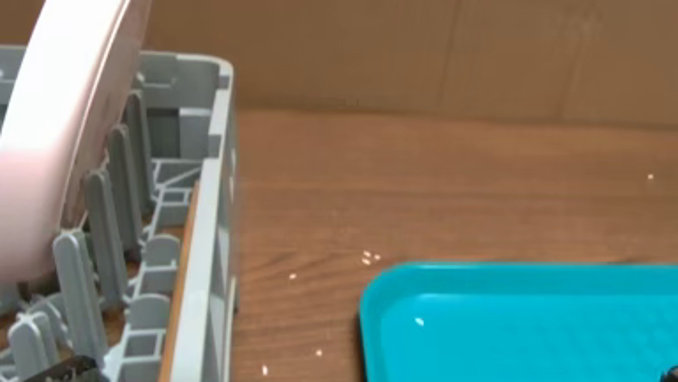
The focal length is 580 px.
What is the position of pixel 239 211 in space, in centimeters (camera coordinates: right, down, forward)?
(-7.4, 1.5, 44.0)

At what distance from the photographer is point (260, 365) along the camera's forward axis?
0.317 meters

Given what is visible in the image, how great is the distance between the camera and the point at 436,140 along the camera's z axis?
580 mm

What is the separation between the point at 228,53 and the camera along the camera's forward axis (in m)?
0.584

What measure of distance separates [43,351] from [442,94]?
47.9 centimetres

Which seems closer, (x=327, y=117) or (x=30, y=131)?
(x=30, y=131)

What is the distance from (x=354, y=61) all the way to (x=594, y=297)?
338 mm

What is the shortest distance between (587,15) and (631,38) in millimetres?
62

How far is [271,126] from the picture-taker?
1.900 ft

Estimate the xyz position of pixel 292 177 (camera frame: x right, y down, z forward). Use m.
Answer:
(-0.039, -0.011, 0.495)

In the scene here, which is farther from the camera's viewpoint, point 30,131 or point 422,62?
point 422,62

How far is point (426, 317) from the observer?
0.352 meters

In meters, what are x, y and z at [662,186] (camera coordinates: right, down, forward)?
(0.314, -0.004, 0.531)

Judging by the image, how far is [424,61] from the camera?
0.597m

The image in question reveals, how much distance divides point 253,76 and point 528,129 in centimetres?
30.4

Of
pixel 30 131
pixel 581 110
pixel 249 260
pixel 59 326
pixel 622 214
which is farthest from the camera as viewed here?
pixel 581 110

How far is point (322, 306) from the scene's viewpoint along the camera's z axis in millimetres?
359

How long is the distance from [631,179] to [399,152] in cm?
22.7

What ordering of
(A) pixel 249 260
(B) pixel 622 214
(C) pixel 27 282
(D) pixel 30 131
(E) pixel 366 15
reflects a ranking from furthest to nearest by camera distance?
1. (E) pixel 366 15
2. (B) pixel 622 214
3. (A) pixel 249 260
4. (C) pixel 27 282
5. (D) pixel 30 131

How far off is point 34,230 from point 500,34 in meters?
0.489

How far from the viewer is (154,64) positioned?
0.423 meters

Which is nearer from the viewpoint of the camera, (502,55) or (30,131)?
(30,131)

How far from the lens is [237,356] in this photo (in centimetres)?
32.1
